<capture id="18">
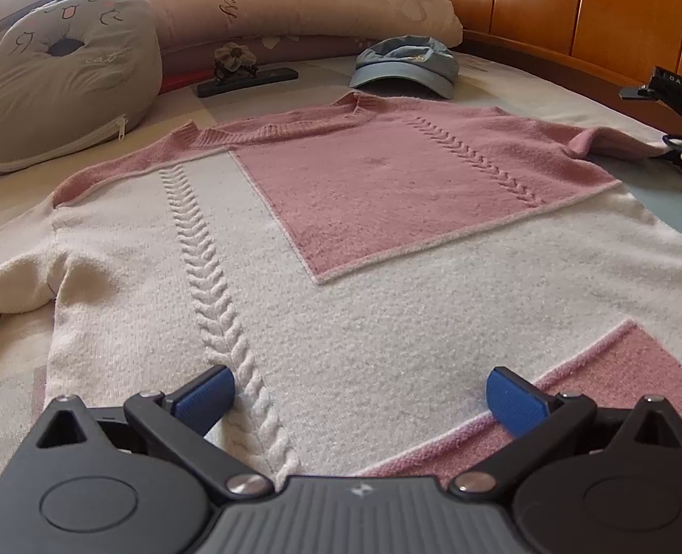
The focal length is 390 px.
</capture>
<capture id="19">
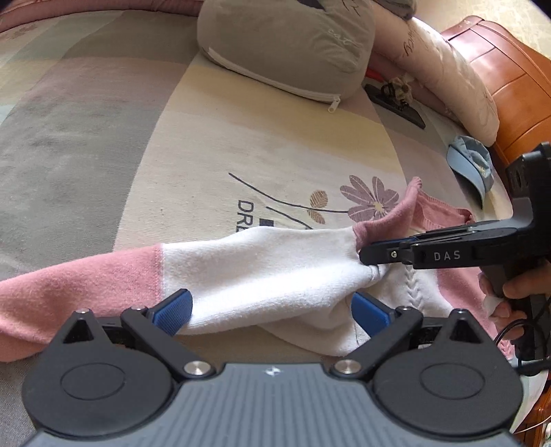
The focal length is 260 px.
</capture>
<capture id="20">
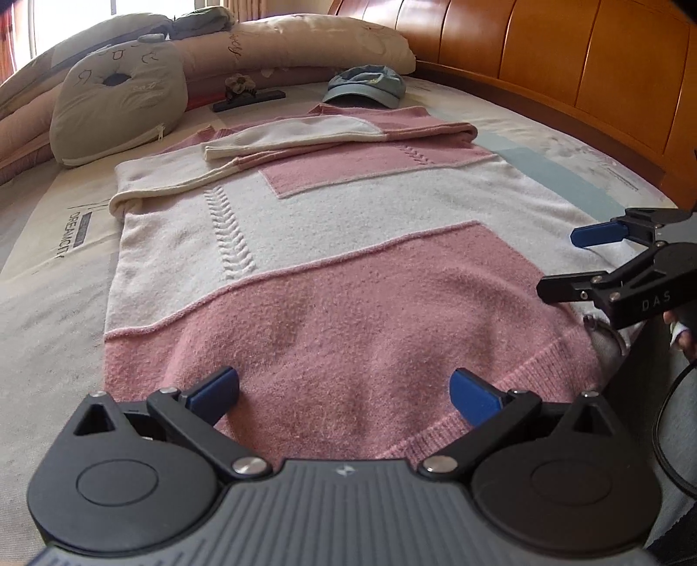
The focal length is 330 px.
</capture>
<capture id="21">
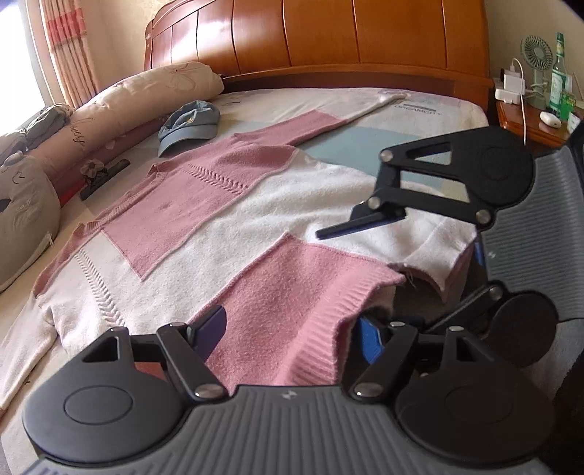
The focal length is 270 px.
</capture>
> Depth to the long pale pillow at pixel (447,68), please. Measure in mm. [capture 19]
490 mm.
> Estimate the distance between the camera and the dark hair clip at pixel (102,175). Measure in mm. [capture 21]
577 mm.
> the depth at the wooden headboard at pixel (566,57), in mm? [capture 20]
501 mm.
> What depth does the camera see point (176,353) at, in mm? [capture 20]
162 mm.
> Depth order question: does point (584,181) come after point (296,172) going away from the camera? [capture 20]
Yes.
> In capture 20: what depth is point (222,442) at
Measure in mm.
70 mm.
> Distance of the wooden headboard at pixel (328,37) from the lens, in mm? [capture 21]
645 mm.
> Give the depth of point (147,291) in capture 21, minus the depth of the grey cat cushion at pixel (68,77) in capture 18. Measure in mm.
-112 mm.
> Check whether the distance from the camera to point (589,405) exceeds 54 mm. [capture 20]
Yes.
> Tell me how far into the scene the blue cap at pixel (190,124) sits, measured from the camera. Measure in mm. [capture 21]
587 mm.
